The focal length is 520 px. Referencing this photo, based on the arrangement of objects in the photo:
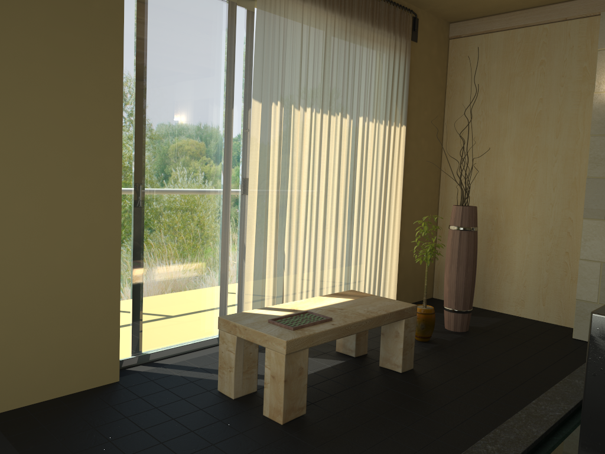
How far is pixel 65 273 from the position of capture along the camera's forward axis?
8.51 feet

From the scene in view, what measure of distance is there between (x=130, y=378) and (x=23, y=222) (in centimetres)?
104

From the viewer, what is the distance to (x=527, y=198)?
4.53 meters

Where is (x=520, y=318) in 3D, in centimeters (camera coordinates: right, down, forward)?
(189, 86, 455)

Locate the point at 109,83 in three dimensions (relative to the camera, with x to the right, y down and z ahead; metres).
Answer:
(-0.98, -0.69, 2.67)

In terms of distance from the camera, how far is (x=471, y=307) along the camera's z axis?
407 centimetres

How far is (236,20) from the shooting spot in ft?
11.1

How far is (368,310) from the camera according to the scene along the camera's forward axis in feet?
9.88

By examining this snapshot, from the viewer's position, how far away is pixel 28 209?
8.02ft

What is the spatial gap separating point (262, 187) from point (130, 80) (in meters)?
1.03

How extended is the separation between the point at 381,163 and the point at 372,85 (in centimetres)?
64

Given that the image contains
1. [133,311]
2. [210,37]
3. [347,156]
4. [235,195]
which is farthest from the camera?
[347,156]

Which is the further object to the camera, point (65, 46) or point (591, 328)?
point (65, 46)

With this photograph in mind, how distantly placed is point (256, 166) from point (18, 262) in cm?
148

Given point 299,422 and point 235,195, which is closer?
point 299,422

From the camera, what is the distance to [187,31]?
3.16 metres

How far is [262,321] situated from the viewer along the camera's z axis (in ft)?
8.87

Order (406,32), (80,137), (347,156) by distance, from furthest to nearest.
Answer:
1. (406,32)
2. (347,156)
3. (80,137)

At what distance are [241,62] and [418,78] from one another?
1882 millimetres

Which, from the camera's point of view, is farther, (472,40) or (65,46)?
(472,40)

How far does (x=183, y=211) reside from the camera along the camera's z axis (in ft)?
10.7

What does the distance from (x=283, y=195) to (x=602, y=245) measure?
237cm

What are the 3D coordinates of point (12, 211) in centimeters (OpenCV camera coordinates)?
(-133, -4, 240)
